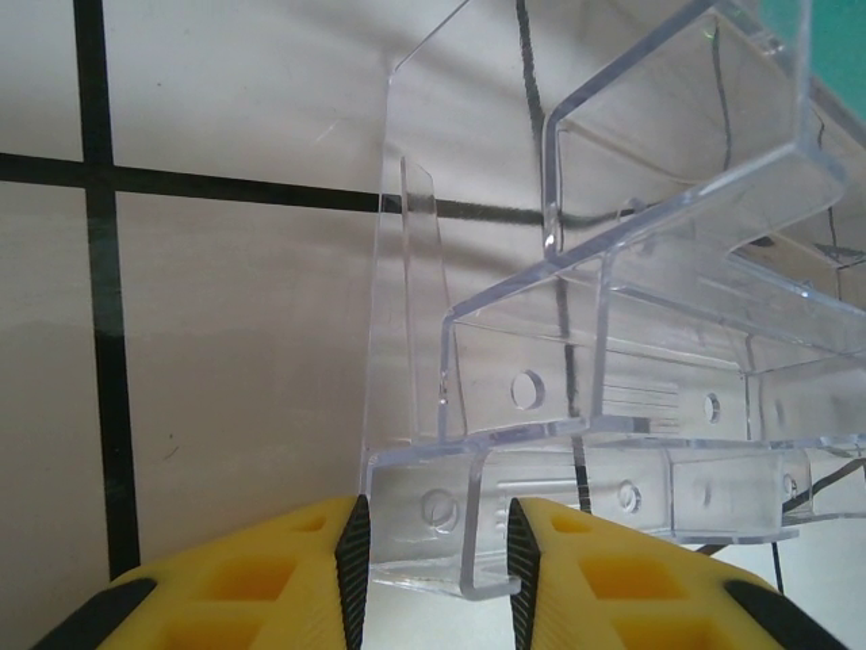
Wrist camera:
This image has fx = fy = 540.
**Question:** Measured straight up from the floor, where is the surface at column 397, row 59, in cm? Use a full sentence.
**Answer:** Relative to the floor, the height of the surface at column 397, row 59 is 0.0 centimeters.

